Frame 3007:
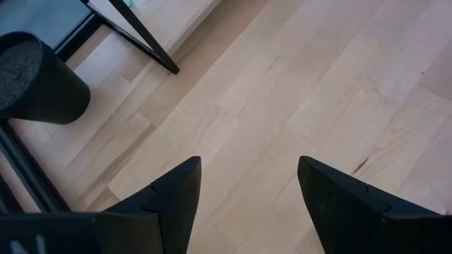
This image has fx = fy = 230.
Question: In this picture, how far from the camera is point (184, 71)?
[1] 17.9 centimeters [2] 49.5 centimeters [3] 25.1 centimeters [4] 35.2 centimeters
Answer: 4

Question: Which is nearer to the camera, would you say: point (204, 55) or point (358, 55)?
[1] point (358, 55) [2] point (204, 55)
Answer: 1

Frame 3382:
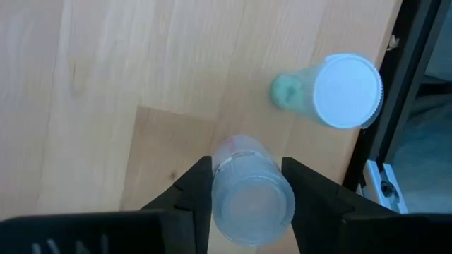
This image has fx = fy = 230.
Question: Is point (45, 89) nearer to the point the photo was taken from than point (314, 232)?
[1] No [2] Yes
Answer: 1

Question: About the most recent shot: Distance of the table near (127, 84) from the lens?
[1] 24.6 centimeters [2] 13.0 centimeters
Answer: 2

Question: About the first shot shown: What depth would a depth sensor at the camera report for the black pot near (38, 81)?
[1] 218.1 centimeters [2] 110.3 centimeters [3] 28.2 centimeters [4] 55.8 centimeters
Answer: 3

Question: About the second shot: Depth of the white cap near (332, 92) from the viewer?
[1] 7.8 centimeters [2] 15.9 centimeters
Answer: 1

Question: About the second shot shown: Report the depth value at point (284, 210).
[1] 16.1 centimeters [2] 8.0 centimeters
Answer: 2

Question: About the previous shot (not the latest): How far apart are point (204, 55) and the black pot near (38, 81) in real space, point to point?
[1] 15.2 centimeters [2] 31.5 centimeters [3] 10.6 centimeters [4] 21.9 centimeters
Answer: 4

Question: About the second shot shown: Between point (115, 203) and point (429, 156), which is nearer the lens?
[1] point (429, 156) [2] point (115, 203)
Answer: 2

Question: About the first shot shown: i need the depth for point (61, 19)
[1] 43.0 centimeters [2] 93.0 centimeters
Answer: 1

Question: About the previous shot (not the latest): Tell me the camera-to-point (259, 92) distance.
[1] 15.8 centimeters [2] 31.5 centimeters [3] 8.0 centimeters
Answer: 2

